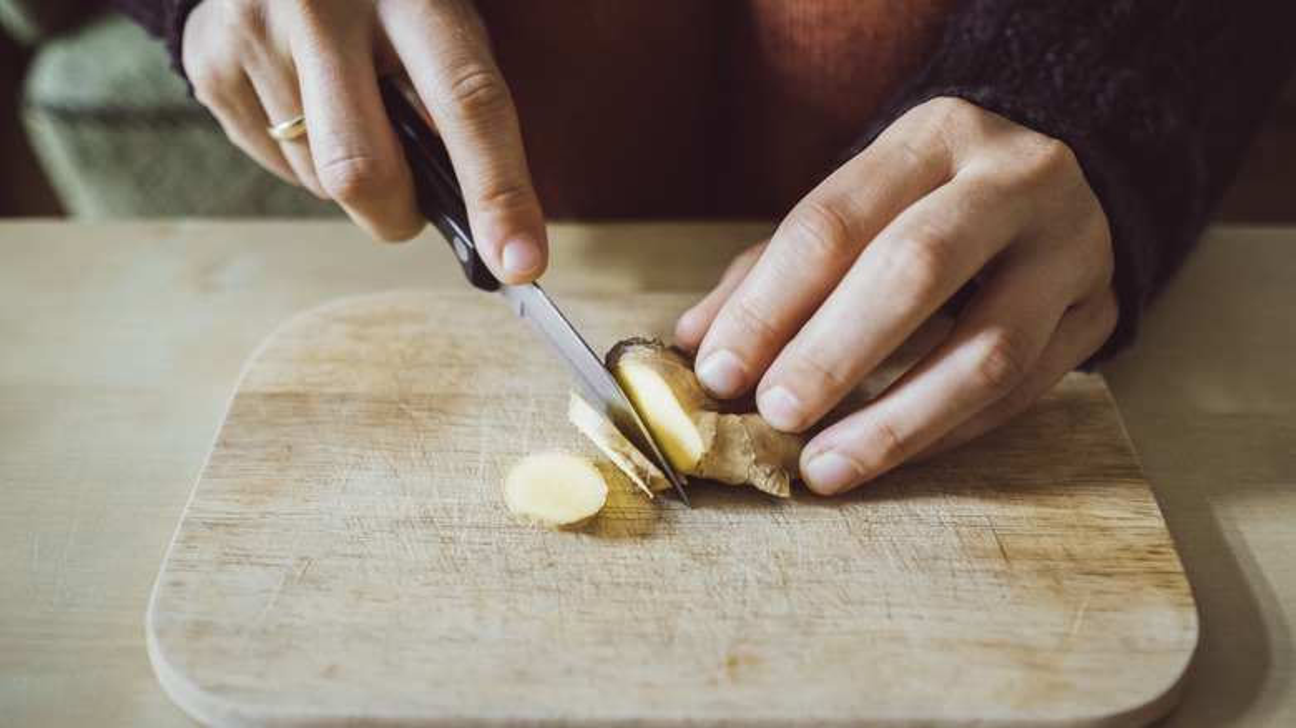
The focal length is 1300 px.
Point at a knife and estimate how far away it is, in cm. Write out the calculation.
Position in the image: (519, 300)
Endpoints: (379, 80), (685, 502)
Apparent size = √((685 − 379)² + (502 − 80)²) = 521 px
True size ≈ 14.3 cm
Distance = focal length × true size / apparent size = 1300 × 14.3 / 521 = 35.7 cm
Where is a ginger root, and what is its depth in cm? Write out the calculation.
Position in the image: (703, 421)
Endpoints: (610, 351), (791, 489)
Apparent size = √((791 − 610)² + (489 − 351)²) = 228 px
True size ≈ 5.8 cm
Distance = focal length × true size / apparent size = 1300 × 5.8 / 228 = 33.1 cm
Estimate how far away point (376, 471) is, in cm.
34.0
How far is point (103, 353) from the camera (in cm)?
39.5
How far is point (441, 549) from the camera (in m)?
0.316
